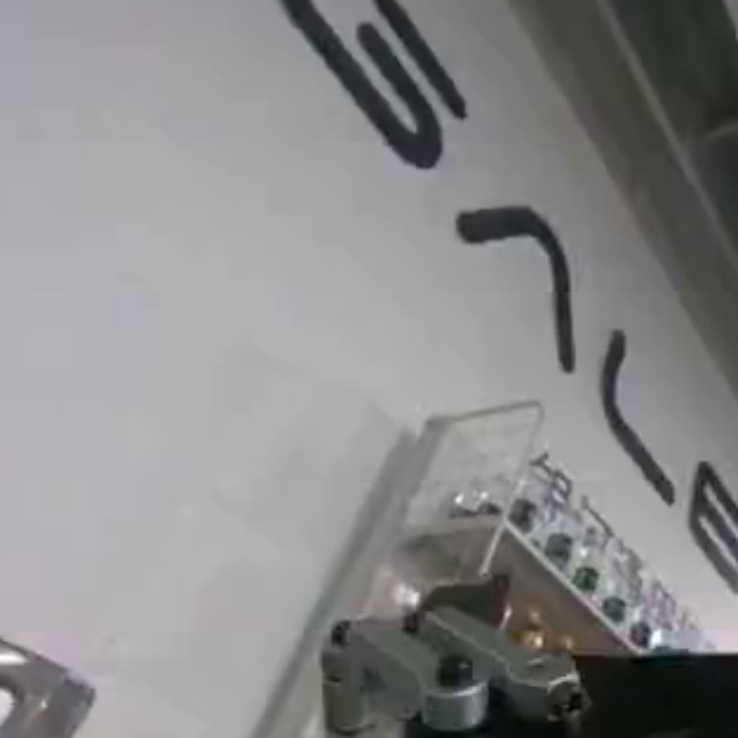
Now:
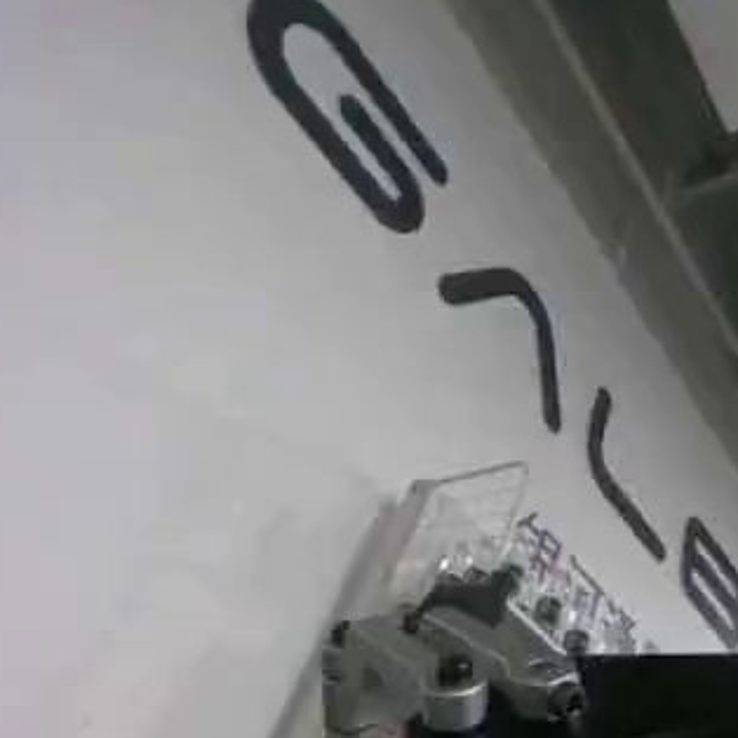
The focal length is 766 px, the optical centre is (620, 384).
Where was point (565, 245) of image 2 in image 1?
[584, 186]
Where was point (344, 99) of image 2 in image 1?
[363, 27]
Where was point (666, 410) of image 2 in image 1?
[680, 355]
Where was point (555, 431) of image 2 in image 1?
[569, 371]
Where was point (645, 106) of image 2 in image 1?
[669, 44]
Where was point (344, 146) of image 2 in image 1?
[363, 76]
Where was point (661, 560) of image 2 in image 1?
[670, 503]
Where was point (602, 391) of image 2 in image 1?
[617, 334]
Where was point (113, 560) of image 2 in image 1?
[138, 482]
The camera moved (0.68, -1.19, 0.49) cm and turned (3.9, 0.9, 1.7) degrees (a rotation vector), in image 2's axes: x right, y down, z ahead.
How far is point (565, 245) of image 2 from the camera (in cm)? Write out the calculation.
Match in image 1: (584, 186)
Lens distortion: small
With the camera's turn undone = (584, 186) rotated by (-3.9, -0.9, -1.7) degrees = (568, 242)
Parallax in x = 568 − 565 = 3 px, too small to triangulate
Estimated depth ≈ 226.7 cm
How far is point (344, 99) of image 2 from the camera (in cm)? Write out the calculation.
Match in image 1: (363, 27)
Lens distortion: small
With the camera's turn undone = (363, 27) rotated by (-3.9, -0.9, -1.7) degrees = (348, 95)
Parallax in x = 348 − 344 = 4 px, too small to triangulate
Estimated depth ≈ 164.3 cm
